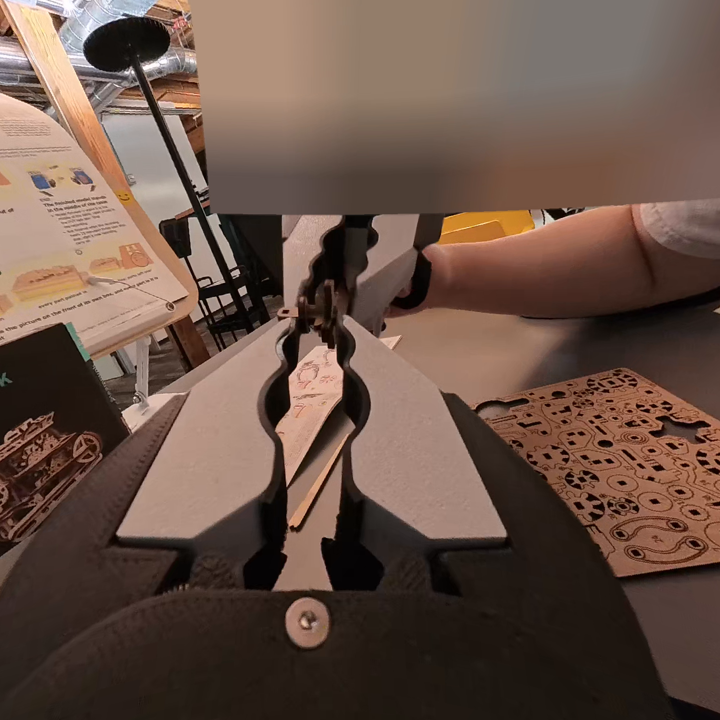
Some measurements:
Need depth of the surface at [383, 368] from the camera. 10.6 cm.
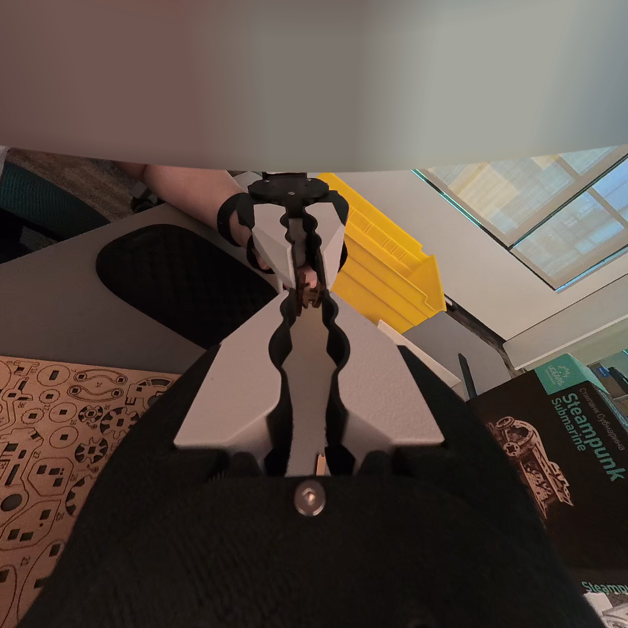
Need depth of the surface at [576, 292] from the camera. 265.8 cm.
